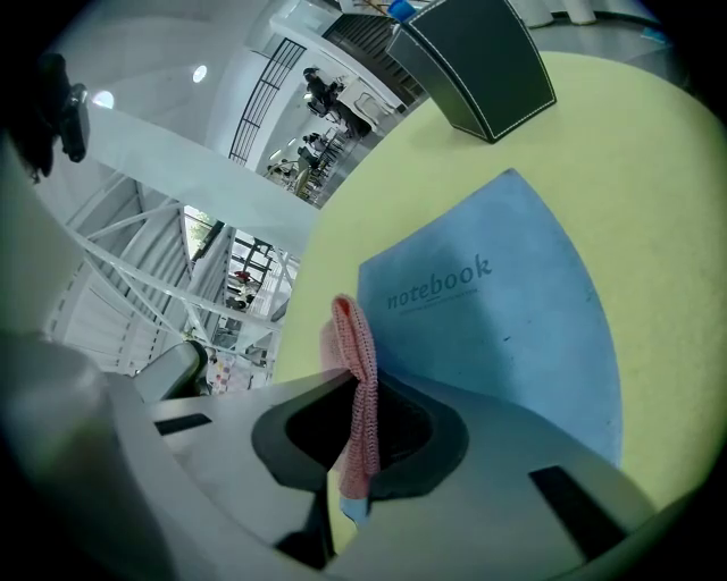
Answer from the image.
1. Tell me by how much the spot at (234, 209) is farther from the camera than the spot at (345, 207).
39.2 centimetres.
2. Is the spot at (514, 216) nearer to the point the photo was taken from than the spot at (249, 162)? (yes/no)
Yes.
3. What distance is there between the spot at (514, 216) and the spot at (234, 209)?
103.9 centimetres.
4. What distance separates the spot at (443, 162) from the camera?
14.4 centimetres.
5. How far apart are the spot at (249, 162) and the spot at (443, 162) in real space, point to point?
703.7 centimetres.
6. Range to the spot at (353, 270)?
20.4 centimetres.
